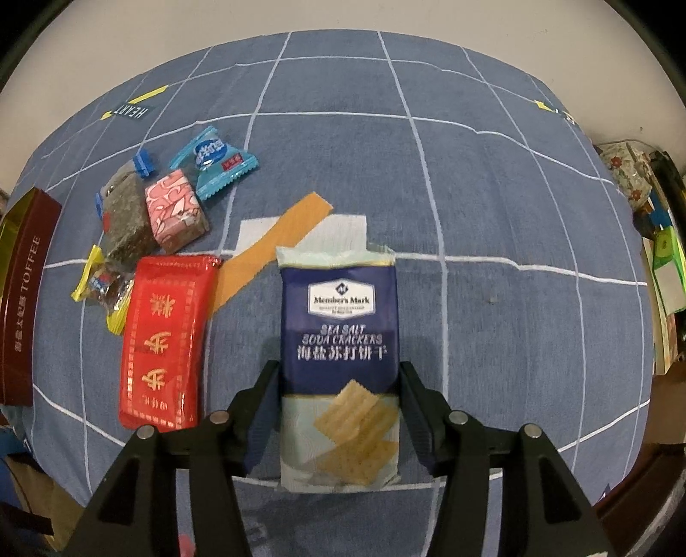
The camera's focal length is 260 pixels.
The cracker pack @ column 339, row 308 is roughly 50 mm across.
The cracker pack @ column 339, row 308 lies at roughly 116 mm from the camera.
